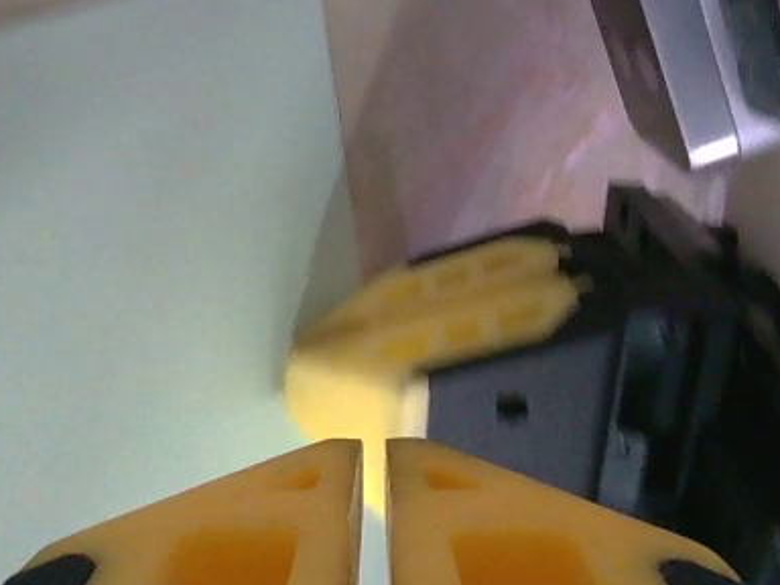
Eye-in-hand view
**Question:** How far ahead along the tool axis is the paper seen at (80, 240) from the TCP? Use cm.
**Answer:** around 4.2 cm

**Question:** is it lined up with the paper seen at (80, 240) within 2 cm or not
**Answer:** no

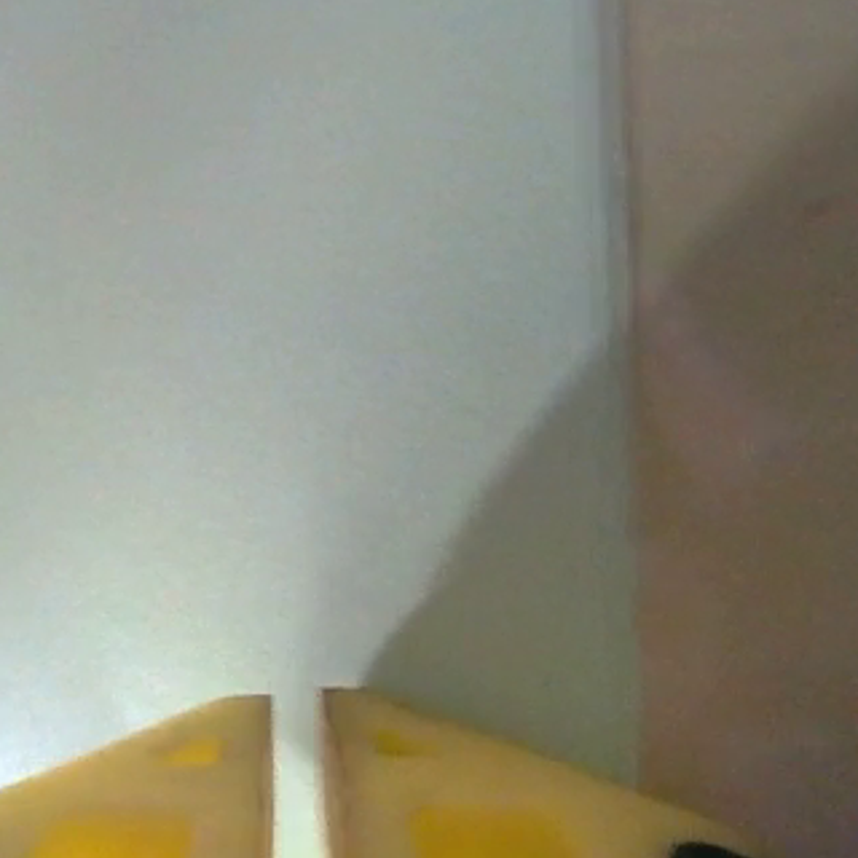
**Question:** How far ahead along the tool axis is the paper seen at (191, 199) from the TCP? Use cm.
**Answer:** around 1.5 cm

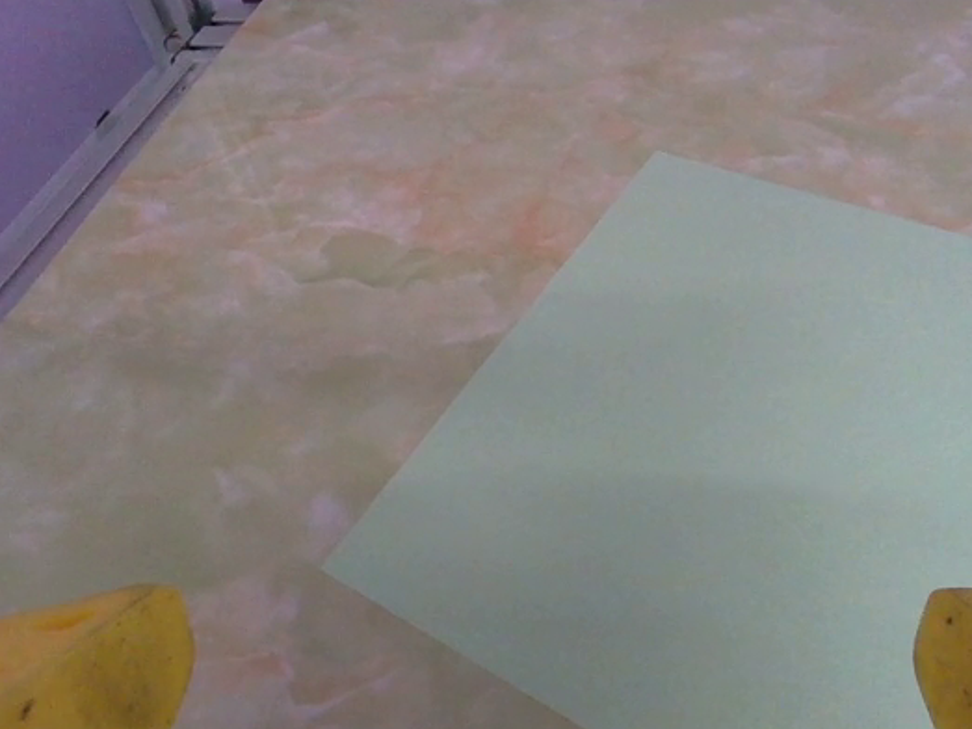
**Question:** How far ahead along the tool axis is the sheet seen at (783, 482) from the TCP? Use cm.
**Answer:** around 8.0 cm

